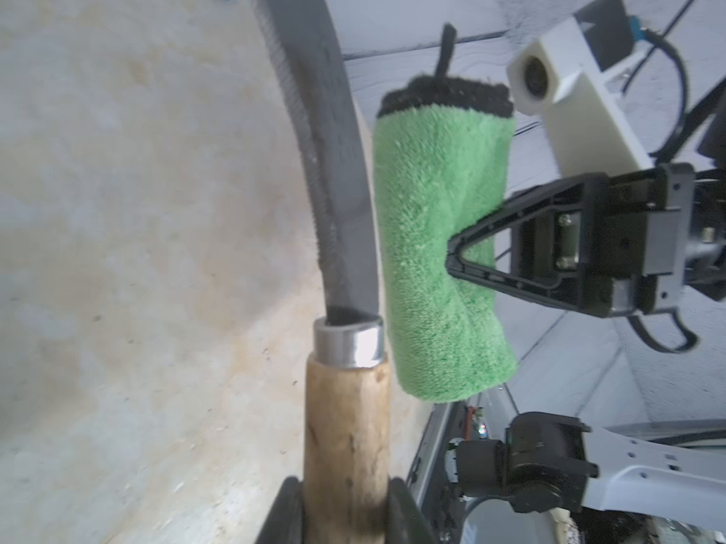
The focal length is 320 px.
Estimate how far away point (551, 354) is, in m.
0.61
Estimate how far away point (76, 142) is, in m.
0.20
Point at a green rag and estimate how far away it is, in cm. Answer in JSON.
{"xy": [443, 139], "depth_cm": 14.4}
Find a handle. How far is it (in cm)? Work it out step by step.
Location: (346, 441)
Edge pixels: (304, 451), (389, 453)
Size in the image = sqrt((389 - 304)**2 + (453 - 451)**2) = 85 px
Physical size ~ 1.8 cm
Distance = focal length * physical size / size in the image = 320 * 1.8 / 85 = 6.8 cm
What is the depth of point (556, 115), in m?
0.18
